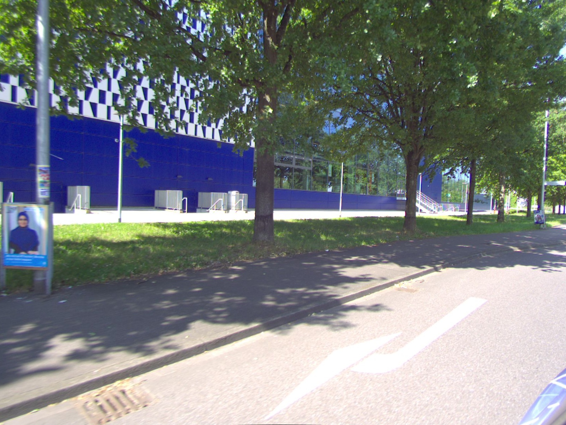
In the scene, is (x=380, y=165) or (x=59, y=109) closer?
(x=59, y=109)

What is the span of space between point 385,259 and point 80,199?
14644mm

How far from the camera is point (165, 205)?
21012 millimetres

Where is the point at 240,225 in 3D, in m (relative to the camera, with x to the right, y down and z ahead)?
(-1.84, 0.53, 15.29)

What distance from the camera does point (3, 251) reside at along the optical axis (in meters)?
4.93

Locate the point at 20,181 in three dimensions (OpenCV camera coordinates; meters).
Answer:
(-12.70, -1.42, 16.88)

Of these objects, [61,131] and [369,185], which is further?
[369,185]

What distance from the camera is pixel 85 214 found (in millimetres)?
15872

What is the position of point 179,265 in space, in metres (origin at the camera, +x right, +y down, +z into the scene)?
(-2.09, 1.03, 7.09)

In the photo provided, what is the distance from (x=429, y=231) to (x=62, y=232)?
15.9 m

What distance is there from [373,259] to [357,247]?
2243 millimetres

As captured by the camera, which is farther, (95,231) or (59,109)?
(95,231)

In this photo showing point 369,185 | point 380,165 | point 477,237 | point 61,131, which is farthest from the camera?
point 380,165

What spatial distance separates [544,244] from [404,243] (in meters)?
6.70

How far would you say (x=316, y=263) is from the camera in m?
8.34

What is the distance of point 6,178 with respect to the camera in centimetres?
1650

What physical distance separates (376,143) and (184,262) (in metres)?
14.8

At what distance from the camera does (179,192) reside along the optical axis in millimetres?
23221

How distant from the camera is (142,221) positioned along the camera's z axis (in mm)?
14329

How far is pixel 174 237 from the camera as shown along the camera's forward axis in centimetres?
1121

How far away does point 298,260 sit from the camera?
863cm

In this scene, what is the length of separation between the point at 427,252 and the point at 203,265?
7.27m

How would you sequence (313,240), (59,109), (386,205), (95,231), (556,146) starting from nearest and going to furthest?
(59,109) → (95,231) → (313,240) → (556,146) → (386,205)
